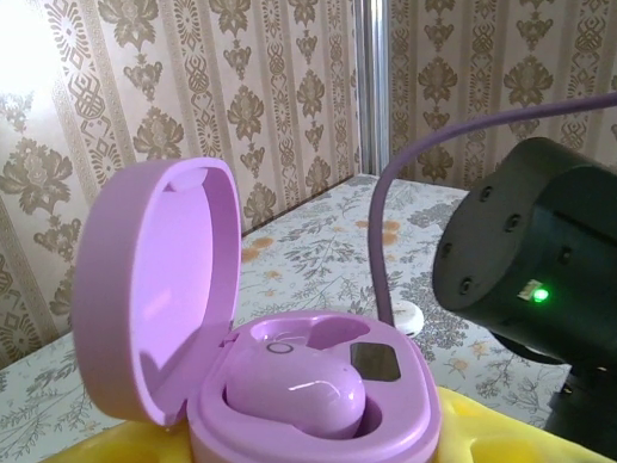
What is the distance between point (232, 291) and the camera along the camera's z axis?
0.348 ft

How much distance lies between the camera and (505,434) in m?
0.07

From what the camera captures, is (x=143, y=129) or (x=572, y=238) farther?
(x=143, y=129)

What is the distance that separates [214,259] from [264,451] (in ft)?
0.18

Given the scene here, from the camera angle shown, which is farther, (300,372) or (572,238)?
(572,238)

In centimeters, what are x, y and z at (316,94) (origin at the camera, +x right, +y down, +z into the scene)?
(1.3, -21.7, 74.9)

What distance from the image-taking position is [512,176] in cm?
16.5

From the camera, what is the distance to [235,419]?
0.203ft

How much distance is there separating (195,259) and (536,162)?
4.69 inches

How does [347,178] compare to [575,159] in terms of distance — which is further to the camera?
[347,178]

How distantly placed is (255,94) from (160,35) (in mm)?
160

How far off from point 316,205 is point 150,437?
0.67 m

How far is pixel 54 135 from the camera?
1.489ft

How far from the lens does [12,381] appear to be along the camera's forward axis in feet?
1.37

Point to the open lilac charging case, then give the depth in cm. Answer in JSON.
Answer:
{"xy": [318, 415], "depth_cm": 6.2}

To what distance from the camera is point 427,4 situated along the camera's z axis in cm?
73.0

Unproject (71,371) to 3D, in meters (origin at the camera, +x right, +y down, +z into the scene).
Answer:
(-0.220, 0.130, 0.424)

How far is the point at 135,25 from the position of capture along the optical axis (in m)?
0.50
